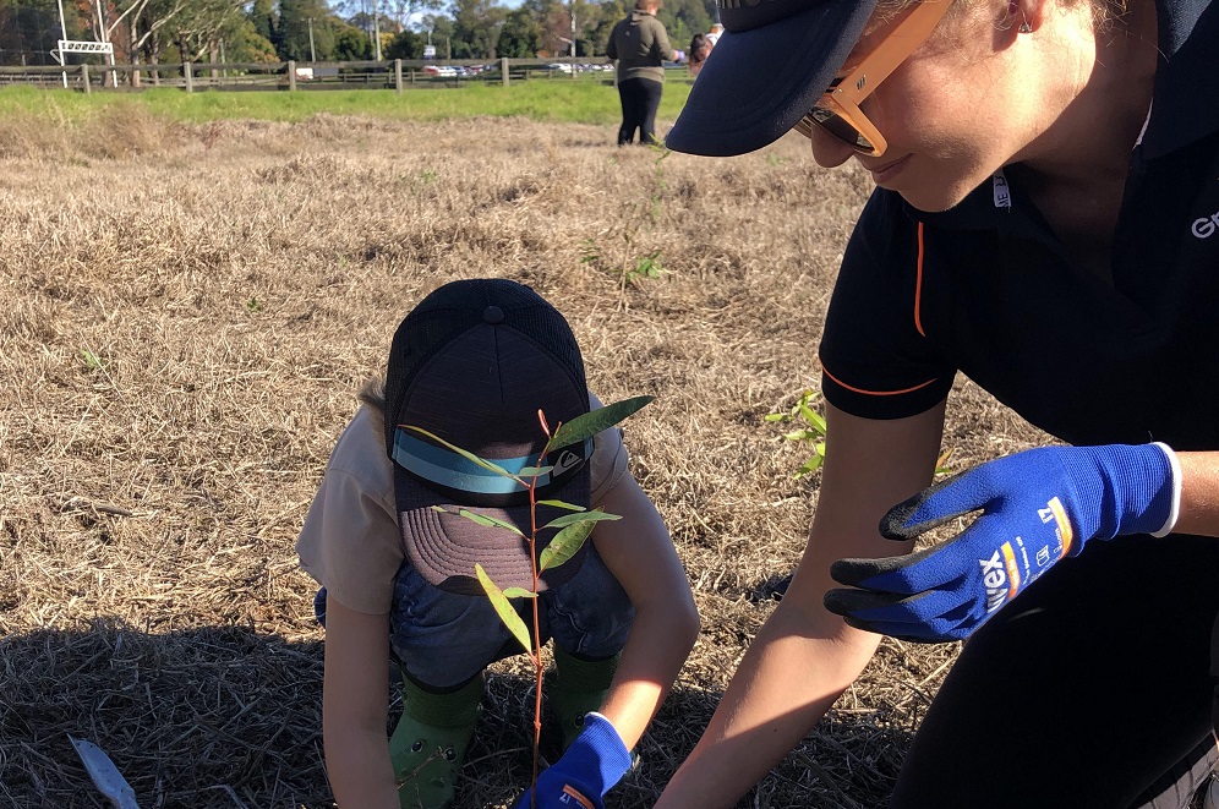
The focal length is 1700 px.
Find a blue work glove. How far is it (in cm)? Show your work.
Pixel: (1004, 535)
Opposite edges: (832, 611), (1175, 457)
Apparent size = √((1175 - 832)² + (611 - 457)²) = 376 px
Actual size ≈ 23.6 cm
Depth = focal length · actual size / apparent size = 1700 · 23.6 / 376 = 106.7 cm
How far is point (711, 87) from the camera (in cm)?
110.1
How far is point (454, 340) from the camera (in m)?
1.237
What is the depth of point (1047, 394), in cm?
127.7
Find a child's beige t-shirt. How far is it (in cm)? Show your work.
Pixel: (370, 513)
Opposite edges: (296, 545), (619, 435)
Apparent size = √((619 - 296)² + (545 - 435)²) = 341 px
Actual size ≈ 26.7 cm
Depth = focal length · actual size / apparent size = 1700 · 26.7 / 341 = 133.1 cm
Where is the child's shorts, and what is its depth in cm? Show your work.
Pixel: (485, 638)
Opposite edges: (318, 621), (634, 611)
Apparent size = √((634 - 318)² + (621 - 611)²) = 316 px
Actual size ≈ 26.7 cm
Depth = focal length · actual size / apparent size = 1700 · 26.7 / 316 = 143.6 cm
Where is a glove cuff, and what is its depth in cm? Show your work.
Pixel: (1175, 491)
Opposite edges: (1170, 533), (1171, 448)
Apparent size = √((1171 - 1170)² + (533 - 448)²) = 85 px
Actual size ≈ 5.3 cm
Depth = focal length · actual size / apparent size = 1700 · 5.3 / 85 = 106.0 cm
